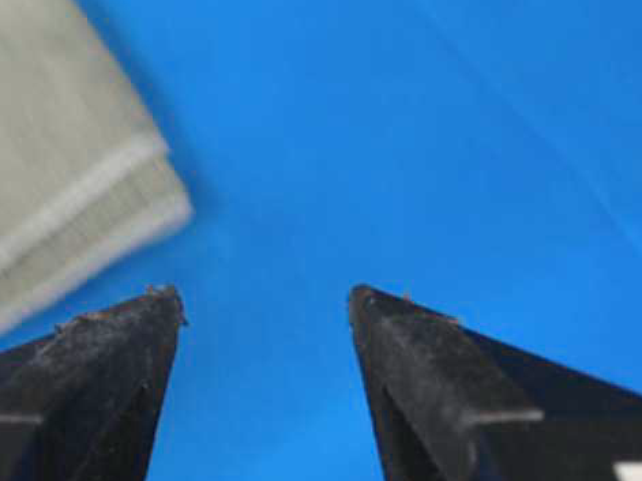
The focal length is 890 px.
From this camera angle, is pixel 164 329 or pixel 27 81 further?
pixel 27 81

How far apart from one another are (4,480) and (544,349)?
28.9cm

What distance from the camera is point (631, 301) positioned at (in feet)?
1.150

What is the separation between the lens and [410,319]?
4.99 inches

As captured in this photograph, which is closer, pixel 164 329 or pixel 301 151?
pixel 164 329

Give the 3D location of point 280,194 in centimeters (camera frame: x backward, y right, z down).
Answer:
(-35.8, -1.7, -1.9)

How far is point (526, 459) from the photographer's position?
80 millimetres

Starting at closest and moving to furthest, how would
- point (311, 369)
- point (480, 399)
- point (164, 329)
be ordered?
point (480, 399) < point (164, 329) < point (311, 369)

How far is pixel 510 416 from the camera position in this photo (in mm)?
89

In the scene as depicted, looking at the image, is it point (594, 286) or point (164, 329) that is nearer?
point (164, 329)

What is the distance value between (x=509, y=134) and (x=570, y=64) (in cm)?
4.6

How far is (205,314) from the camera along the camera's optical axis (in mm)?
338

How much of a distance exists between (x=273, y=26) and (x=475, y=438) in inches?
12.66

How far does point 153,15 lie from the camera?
383 millimetres

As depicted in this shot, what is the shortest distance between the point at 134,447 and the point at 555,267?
10.16 inches

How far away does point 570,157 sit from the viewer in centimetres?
37.1

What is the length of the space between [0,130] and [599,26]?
259mm

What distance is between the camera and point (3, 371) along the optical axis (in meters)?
0.102

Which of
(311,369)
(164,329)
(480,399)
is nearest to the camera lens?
(480,399)

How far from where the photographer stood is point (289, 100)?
0.373m

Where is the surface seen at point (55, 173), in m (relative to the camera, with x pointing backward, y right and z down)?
(-0.349, -0.106, -0.027)

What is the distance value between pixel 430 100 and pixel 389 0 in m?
0.052

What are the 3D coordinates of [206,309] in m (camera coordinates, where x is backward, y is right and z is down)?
(-0.339, -0.044, 0.027)
